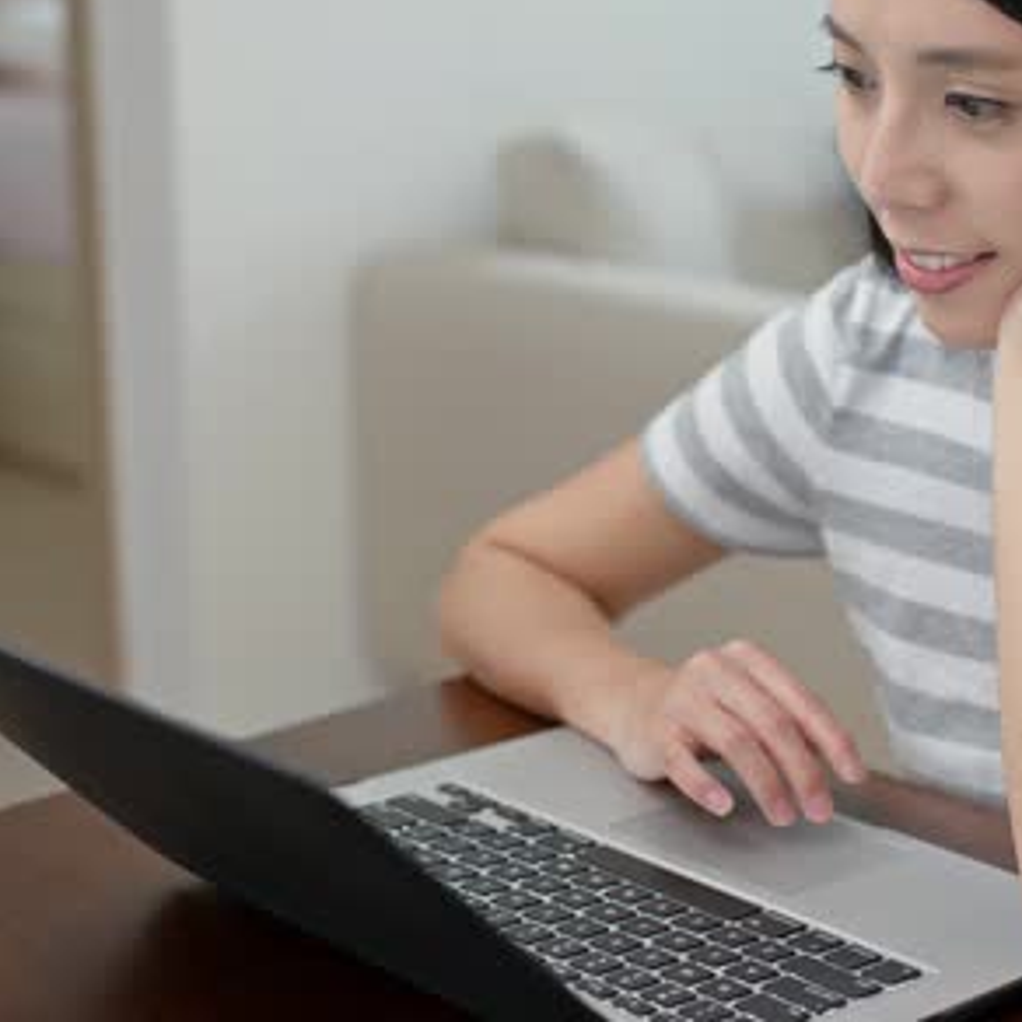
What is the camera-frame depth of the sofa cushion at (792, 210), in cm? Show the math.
Edges: (790, 126), (790, 292)
Physical size across the view ≈ 21.2 cm
Apparent size = 292 − 126 = 166 px
Focal length ≈ 2730 px
Distance from the camera = focal length × physical size ÷ apparent size = 2730 × 21.2 ÷ 166 = 348.7 cm
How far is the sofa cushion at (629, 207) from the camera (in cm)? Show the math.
Edges: (493, 172), (732, 208)
Physical size across the view ≈ 28.6 cm
Apparent size = √((732 − 493)² + (208 − 172)²) = 242 px
Distance from the camera = focal length × physical size ÷ apparent size = 2730 × 28.6 ÷ 242 = 322.6 cm
